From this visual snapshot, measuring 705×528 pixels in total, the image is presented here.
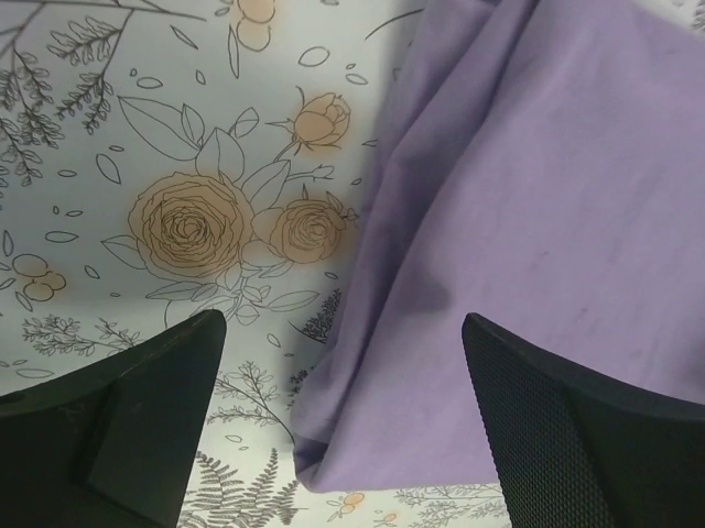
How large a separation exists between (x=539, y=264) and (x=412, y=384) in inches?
2.69

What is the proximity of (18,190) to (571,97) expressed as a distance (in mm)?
175

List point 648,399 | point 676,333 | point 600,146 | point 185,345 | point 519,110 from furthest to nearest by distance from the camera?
point 676,333, point 600,146, point 519,110, point 185,345, point 648,399

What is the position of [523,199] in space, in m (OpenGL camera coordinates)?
(0.063, 0.024, -0.151)

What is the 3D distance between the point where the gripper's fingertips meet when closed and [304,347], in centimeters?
4.3

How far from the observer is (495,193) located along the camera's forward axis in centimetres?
14.4

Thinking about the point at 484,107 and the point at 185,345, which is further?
the point at 484,107

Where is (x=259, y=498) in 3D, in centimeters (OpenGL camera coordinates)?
(-4.5, -12.4, -23.1)

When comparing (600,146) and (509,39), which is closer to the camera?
(509,39)

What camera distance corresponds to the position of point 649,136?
162mm

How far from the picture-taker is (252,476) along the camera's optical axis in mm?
220

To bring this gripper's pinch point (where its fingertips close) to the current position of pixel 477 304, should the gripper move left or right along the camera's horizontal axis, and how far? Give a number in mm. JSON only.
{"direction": "right", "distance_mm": 52}

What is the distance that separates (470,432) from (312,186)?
131 mm

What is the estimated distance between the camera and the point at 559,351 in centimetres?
19.4

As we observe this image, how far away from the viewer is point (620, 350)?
209 mm

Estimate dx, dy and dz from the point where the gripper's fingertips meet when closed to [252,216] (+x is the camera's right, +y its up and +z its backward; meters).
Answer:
(-0.030, 0.036, -0.001)

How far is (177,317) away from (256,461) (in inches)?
3.82

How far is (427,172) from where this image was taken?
0.483ft

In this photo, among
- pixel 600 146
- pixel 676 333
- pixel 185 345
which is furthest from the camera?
pixel 676 333

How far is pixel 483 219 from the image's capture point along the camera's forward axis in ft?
0.48

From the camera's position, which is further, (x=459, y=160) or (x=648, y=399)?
(x=459, y=160)

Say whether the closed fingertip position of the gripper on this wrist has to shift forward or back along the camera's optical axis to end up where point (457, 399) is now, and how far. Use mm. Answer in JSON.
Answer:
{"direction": "forward", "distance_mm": 32}

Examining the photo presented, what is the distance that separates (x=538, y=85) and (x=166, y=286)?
141mm

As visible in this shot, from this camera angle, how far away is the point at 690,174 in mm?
176

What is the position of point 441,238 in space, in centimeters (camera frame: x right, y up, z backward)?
(3.2, 1.0, -14.4)

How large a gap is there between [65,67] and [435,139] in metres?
0.11

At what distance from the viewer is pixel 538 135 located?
5.60 inches
